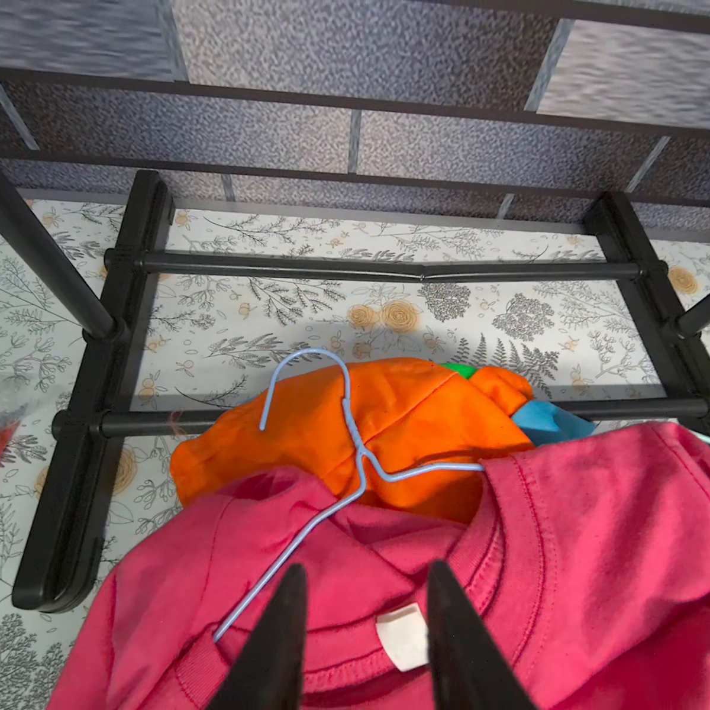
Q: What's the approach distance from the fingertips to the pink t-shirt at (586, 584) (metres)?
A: approx. 0.068 m
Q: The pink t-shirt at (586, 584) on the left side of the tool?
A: nope
